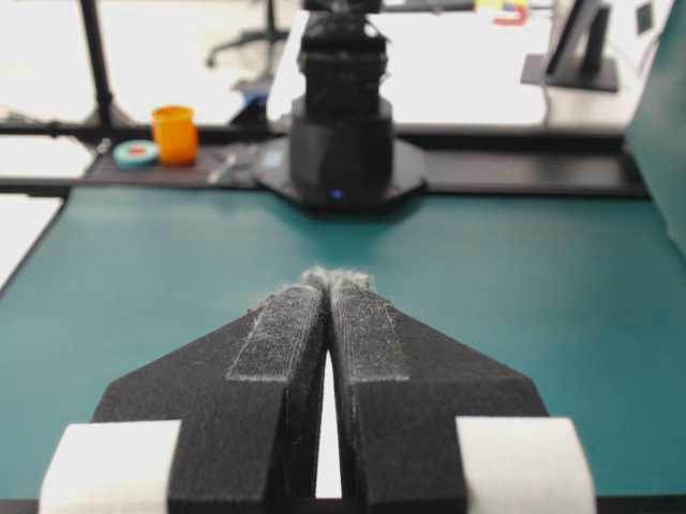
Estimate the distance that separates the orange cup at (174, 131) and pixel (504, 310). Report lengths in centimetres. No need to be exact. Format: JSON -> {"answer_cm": 49}
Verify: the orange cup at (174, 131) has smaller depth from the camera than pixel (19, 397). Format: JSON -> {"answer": false}
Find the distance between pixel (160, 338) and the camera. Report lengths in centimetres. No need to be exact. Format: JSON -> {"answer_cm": 59}
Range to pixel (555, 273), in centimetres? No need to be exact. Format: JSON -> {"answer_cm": 67}
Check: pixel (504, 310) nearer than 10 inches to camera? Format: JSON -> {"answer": false}
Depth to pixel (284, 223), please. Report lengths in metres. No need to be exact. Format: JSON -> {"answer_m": 0.77}
